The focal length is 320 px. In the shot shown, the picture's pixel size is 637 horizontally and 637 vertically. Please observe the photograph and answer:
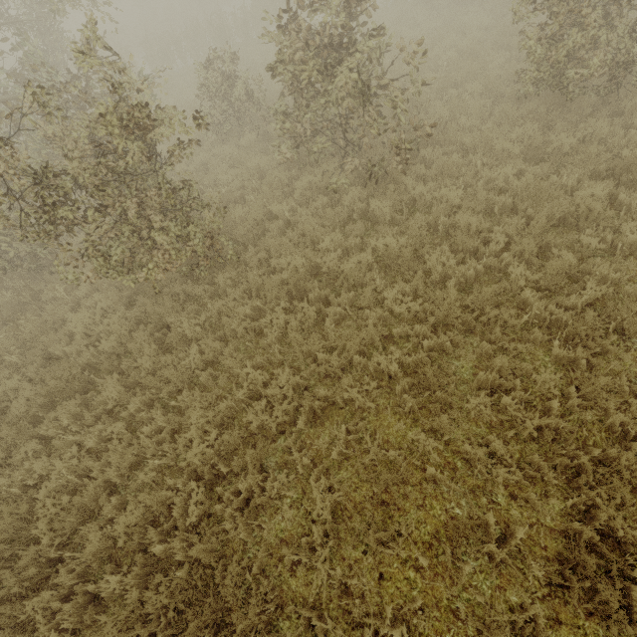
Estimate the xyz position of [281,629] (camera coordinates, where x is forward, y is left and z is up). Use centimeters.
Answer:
(363, 43, -355)

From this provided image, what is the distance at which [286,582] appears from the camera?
387 centimetres

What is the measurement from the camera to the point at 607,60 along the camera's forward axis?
21.0 feet

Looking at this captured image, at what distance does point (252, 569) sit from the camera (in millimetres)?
4023

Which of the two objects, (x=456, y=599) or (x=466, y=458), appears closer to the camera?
(x=456, y=599)

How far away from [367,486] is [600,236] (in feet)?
18.6

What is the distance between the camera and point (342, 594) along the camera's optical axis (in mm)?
3674

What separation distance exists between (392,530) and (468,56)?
14129 mm

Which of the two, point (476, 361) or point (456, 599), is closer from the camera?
point (456, 599)

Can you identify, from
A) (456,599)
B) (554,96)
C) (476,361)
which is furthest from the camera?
(554,96)

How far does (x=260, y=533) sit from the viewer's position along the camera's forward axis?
4.09 m

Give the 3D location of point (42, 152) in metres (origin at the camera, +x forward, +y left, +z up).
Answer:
(8.46, 7.34, 4.40)

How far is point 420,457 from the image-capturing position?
4.32 m

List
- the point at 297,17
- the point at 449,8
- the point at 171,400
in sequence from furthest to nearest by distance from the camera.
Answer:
the point at 449,8, the point at 297,17, the point at 171,400

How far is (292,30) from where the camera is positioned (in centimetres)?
629

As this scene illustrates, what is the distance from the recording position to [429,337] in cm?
497

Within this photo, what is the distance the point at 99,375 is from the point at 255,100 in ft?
32.2

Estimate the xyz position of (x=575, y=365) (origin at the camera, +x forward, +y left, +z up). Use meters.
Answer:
(4.47, -3.61, -0.66)

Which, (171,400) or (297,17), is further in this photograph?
(297,17)

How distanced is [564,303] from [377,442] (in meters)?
3.63

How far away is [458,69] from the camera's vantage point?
991cm

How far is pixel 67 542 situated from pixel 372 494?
4606 mm

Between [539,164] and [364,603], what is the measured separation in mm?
8338
